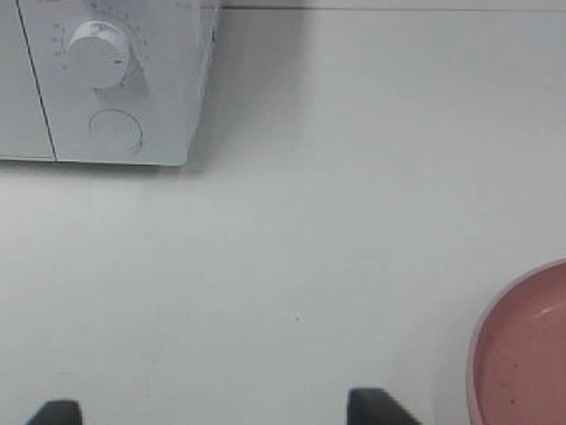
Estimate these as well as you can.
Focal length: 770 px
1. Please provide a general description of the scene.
A pale surface is seen from above, with part of a light-coloured appliance bearing a round dial at the upper left. A pink dish is partly visible at the lower right. Two dark gripper tips appear along the bottom edge, and the middle of the surface is clear.
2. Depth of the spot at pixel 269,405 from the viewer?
418 mm
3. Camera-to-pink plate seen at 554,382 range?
424 mm
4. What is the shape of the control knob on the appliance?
The control knob is round.
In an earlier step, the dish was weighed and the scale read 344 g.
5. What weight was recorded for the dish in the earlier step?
344 g
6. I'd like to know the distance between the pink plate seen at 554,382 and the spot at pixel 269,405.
150 mm
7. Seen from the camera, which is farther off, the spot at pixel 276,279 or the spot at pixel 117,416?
The spot at pixel 276,279
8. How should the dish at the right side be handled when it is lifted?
It should be gripped gently by its rim and kept level.
